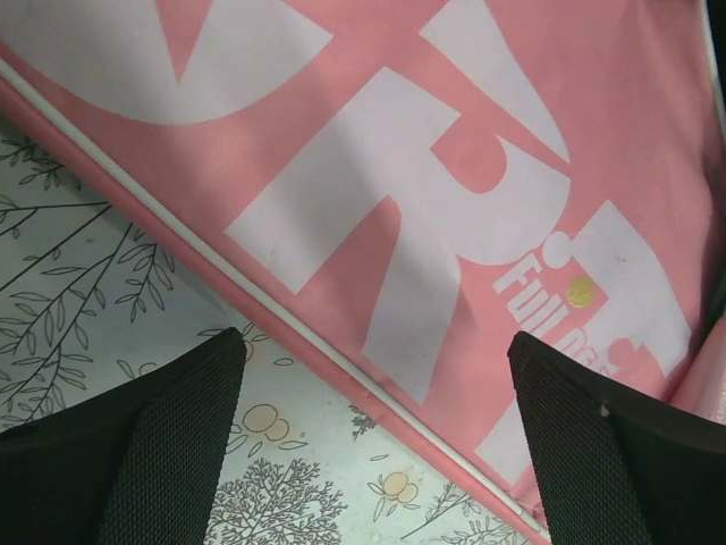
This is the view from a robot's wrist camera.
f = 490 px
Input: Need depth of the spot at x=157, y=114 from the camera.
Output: The spot at x=157, y=114 has a depth from the camera of 0.128 metres.
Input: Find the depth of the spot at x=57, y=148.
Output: The z-distance from the camera to the spot at x=57, y=148 is 0.126 metres.
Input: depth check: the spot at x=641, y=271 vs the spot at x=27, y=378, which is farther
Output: Of the spot at x=641, y=271 and the spot at x=27, y=378, the camera is farther from the spot at x=641, y=271.
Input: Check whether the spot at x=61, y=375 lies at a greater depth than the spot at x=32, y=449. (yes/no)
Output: yes
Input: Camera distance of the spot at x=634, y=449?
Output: Looking through the camera, the spot at x=634, y=449 is about 0.075 metres away.
